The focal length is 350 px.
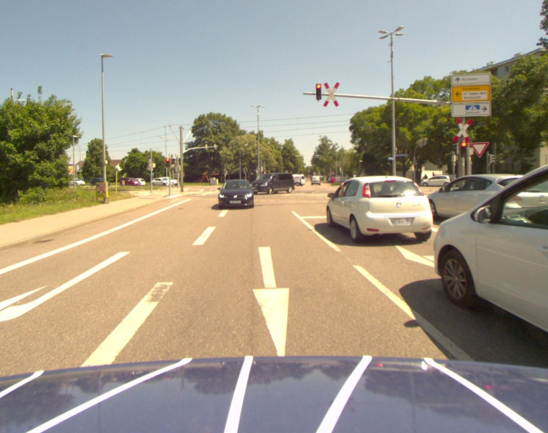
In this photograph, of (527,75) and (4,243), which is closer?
(4,243)

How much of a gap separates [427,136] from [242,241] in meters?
48.2

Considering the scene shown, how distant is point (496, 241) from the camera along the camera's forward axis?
11.4 ft

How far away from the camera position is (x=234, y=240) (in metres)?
9.50

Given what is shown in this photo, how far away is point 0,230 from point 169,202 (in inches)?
506

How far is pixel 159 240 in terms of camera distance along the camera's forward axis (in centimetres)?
969

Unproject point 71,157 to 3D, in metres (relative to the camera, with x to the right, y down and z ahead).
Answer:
(-18.52, -5.35, 30.07)

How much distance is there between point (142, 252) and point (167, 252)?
0.60 m

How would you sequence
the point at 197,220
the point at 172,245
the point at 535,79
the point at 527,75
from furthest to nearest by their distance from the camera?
the point at 527,75 > the point at 535,79 > the point at 197,220 > the point at 172,245

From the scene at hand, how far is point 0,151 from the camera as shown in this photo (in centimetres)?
3056

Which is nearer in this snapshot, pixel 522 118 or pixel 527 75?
pixel 522 118

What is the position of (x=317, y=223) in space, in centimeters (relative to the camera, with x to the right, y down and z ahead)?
(140, 22, 1223)

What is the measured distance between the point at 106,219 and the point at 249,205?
6.91 metres

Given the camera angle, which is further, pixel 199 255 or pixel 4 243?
pixel 4 243

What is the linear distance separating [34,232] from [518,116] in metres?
49.8

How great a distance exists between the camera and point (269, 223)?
12.4 meters

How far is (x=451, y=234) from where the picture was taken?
423cm

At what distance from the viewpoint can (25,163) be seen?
93.6ft

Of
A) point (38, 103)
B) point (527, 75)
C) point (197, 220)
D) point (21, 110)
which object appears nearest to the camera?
point (197, 220)

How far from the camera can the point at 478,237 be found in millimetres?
3403

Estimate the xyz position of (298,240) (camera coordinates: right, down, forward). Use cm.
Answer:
(56, 58, 921)

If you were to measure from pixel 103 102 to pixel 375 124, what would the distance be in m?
48.7

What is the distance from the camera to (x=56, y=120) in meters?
29.5
